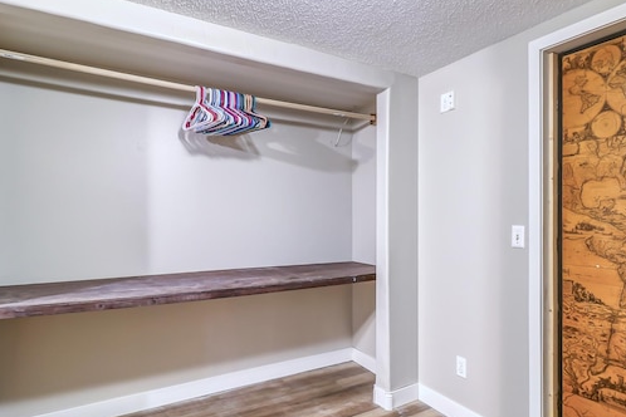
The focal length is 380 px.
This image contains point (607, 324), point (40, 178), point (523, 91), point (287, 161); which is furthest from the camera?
point (287, 161)

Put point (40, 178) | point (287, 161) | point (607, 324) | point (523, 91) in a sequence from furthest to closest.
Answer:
point (287, 161) > point (40, 178) > point (523, 91) > point (607, 324)

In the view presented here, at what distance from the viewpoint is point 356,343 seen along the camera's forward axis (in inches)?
123

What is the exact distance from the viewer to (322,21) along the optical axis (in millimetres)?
1859

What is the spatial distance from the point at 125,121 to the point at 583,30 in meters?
2.49

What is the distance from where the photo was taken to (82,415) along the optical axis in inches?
90.1

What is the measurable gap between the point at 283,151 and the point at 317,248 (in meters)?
0.80

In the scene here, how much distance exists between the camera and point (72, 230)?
2.30m

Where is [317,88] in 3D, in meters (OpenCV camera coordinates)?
(0.04, -0.78, 2.50)

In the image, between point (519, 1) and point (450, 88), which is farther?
point (450, 88)

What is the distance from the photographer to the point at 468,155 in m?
2.15

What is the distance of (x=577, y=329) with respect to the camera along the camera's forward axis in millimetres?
1684

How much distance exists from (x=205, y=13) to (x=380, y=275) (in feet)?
5.70

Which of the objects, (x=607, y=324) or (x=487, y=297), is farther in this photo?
(x=487, y=297)

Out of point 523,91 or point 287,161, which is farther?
point 287,161

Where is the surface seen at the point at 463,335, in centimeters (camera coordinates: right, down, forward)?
(89, 76, 216)

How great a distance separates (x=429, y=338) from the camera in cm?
241

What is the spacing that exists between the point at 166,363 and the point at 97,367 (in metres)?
0.38

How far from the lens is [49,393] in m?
2.24

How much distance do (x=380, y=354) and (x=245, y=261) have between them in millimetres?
1139

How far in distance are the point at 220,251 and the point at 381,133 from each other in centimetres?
136

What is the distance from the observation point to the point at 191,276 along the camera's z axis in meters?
2.40

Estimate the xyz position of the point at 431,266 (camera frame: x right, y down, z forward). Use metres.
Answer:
(0.78, 0.38, 2.40)
